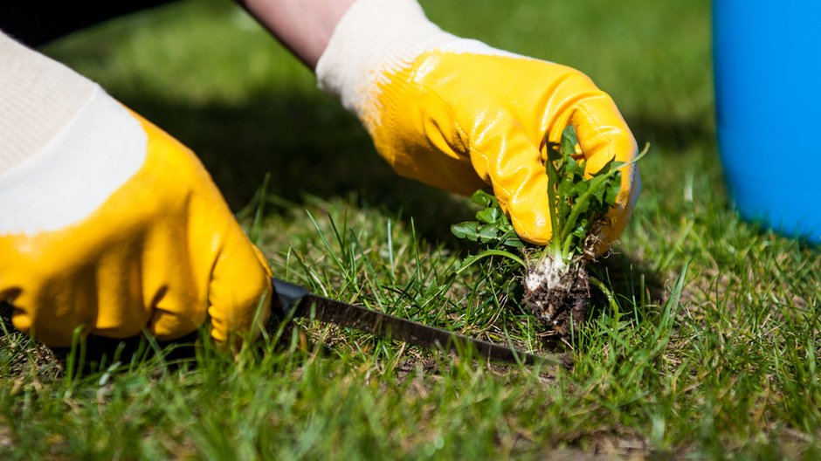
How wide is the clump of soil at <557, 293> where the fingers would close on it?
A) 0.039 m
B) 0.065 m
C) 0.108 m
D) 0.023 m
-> A) 0.039 m
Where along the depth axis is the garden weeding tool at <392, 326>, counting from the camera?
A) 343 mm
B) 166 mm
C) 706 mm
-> C) 706 mm
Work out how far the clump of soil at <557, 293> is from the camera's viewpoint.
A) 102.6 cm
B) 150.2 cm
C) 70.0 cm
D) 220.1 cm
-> C) 70.0 cm
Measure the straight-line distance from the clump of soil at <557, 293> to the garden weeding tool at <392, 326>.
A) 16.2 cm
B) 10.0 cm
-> B) 10.0 cm
